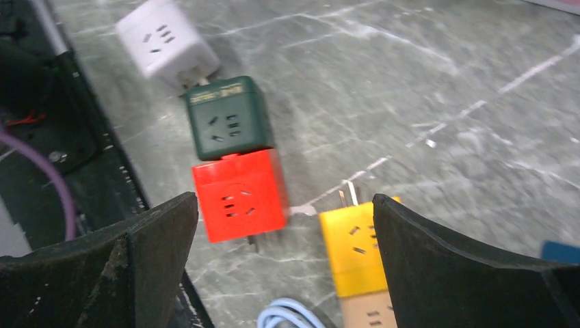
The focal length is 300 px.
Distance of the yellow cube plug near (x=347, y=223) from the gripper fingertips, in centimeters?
approximately 7.7 centimeters

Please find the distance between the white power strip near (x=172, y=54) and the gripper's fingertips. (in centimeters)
approximately 16.5 centimeters

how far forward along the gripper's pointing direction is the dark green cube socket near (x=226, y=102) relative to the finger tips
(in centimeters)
approximately 9.8 centimeters

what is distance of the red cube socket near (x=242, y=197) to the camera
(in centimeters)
approximately 21.5 centimeters

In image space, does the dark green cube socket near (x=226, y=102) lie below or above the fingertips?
above

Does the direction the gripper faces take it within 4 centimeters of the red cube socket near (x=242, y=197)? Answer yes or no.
no

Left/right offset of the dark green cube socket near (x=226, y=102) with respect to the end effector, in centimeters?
left: 4.7 centimeters

